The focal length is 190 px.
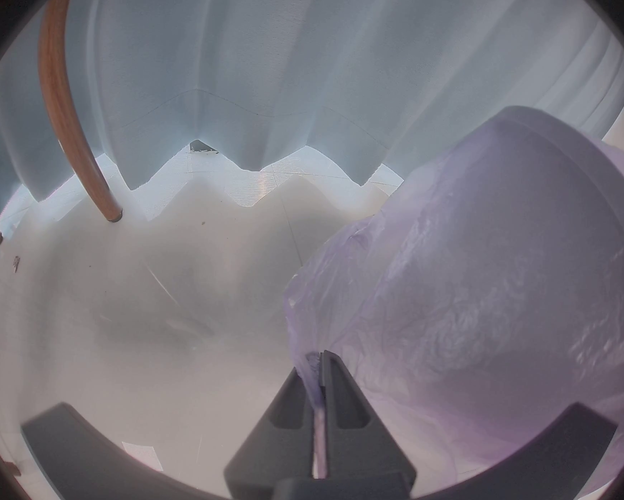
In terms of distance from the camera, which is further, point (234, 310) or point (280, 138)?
point (280, 138)

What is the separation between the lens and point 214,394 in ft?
0.469

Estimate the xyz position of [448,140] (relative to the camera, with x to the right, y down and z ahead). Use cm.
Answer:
(30.4, -25.2, 32.6)

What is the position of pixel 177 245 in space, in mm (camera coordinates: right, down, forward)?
(-168, -8, 204)

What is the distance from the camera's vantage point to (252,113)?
0.622ft

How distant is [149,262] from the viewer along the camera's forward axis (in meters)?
0.181

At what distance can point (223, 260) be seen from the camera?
0.714 feet

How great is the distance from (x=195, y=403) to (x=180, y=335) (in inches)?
2.81

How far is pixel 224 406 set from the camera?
0.141m

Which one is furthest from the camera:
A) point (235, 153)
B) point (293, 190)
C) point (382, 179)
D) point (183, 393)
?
point (382, 179)

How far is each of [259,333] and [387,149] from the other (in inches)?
12.93

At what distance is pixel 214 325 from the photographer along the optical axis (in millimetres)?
178

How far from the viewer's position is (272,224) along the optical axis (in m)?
0.270

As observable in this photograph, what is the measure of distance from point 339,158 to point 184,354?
38.1 cm

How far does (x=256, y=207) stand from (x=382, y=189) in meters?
0.326

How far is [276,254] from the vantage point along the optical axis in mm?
248

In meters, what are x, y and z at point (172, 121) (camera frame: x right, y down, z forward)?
(-0.186, -0.174, 0.185)

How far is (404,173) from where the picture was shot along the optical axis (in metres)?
0.438

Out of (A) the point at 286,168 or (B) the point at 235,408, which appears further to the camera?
(A) the point at 286,168

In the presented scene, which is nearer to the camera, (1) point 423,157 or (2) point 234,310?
(2) point 234,310

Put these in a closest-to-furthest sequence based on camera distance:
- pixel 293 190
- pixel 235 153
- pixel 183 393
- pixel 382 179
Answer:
1. pixel 183 393
2. pixel 235 153
3. pixel 293 190
4. pixel 382 179

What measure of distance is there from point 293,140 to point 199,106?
15.5cm

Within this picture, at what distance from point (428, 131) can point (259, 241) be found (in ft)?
1.418
